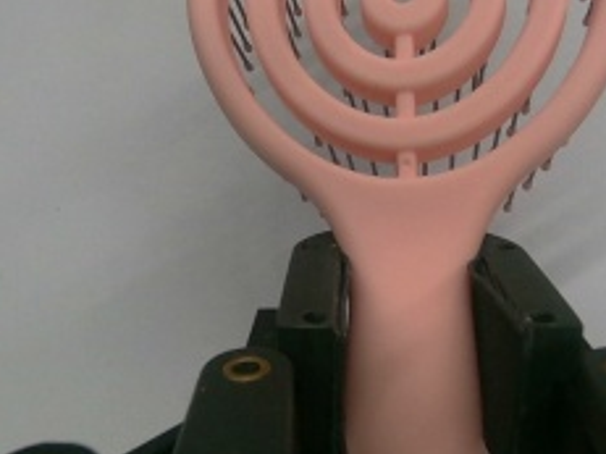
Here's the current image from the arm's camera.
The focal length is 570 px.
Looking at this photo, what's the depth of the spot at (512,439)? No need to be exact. I'd estimate 7 cm.
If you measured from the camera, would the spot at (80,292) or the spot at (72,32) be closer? Looks like the spot at (80,292).
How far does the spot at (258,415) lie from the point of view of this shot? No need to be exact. Looks like 6 cm.
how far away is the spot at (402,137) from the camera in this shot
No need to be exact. It's 8 cm away.
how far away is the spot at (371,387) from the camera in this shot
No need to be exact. 8 cm or so.
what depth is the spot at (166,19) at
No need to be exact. Roughly 19 cm from the viewpoint.
